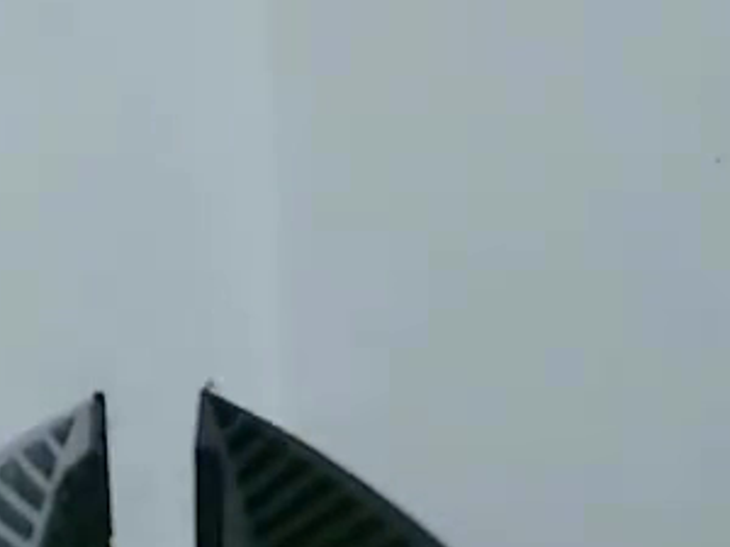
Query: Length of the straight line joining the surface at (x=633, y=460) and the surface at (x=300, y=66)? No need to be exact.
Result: around 24 cm
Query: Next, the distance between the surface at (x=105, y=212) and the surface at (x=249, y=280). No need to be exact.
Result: around 9 cm
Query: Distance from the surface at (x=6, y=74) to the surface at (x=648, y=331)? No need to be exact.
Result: around 30 cm
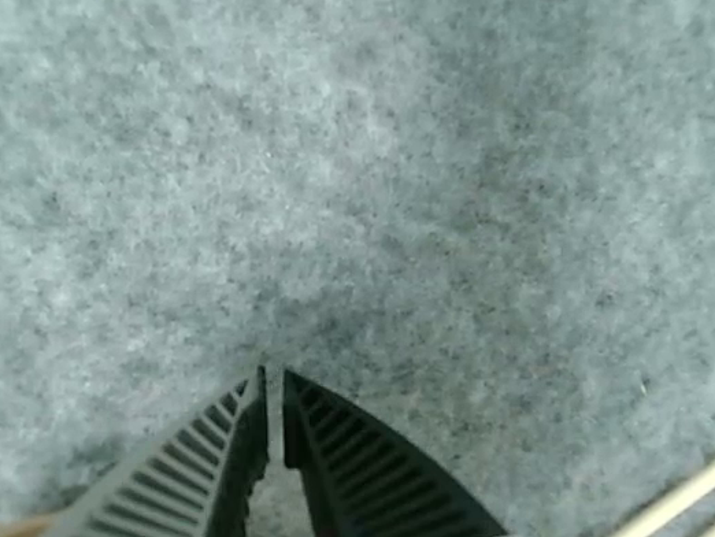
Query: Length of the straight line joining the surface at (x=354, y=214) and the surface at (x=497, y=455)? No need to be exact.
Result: around 7 cm
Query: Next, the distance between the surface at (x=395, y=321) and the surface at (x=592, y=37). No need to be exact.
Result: around 7 cm
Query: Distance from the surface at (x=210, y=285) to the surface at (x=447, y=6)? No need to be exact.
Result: around 7 cm
